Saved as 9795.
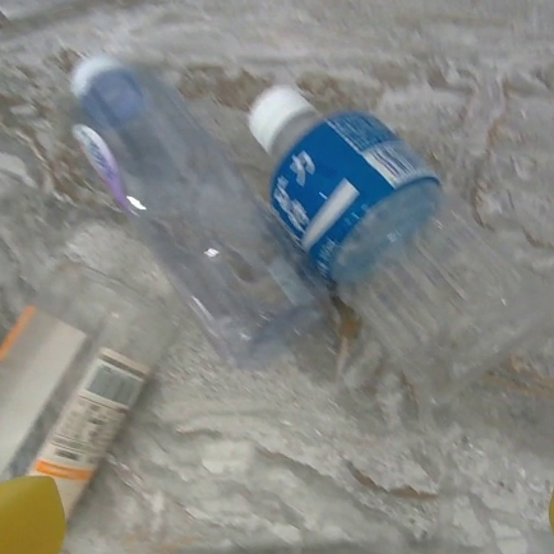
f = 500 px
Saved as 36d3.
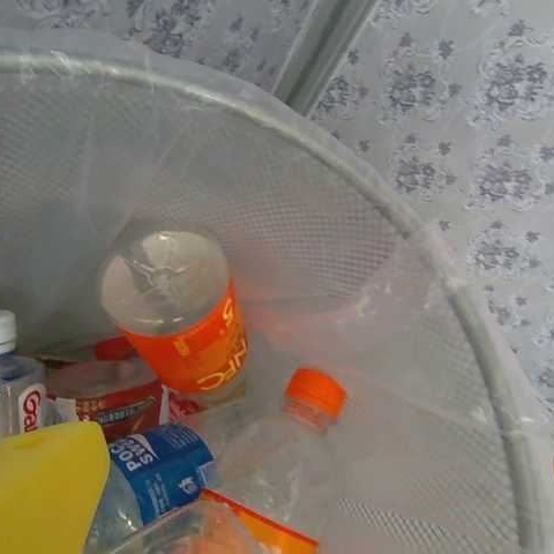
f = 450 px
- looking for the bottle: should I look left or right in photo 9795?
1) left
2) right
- 2
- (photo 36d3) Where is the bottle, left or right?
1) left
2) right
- 1
